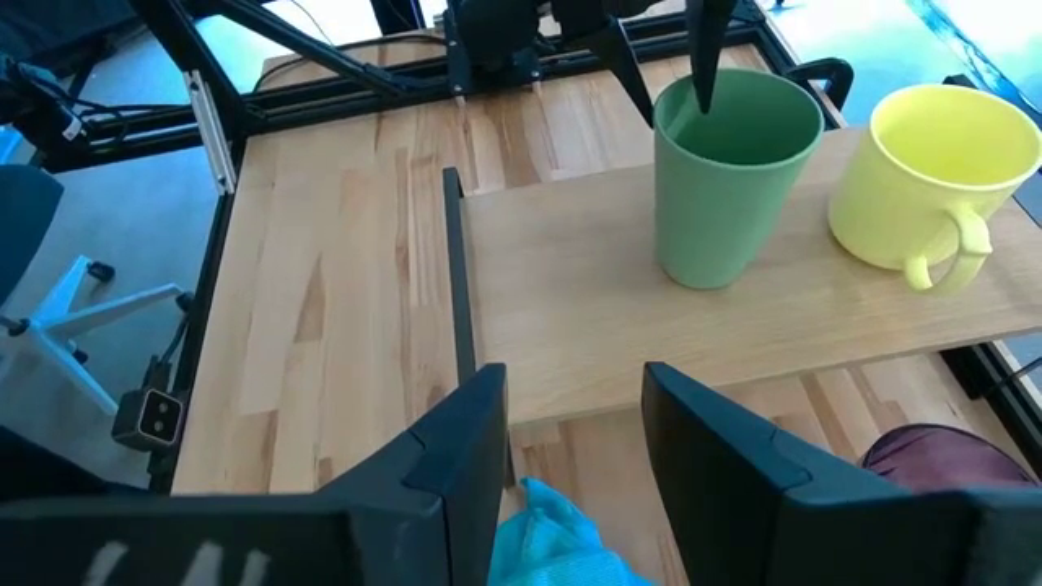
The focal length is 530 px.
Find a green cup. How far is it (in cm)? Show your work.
Position in the image: (769, 116)
Opposite edges: (739, 70), (739, 274)
Span in the image = 274 - 70 = 204 px
True span: about 12.8 cm
Depth = focal length * true span / span in the image = 530 * 12.8 / 204 = 33.3 cm
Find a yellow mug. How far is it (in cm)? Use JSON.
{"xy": [950, 148], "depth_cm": 33.4}
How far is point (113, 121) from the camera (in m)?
0.783
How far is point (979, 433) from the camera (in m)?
0.435
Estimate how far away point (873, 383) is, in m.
0.467
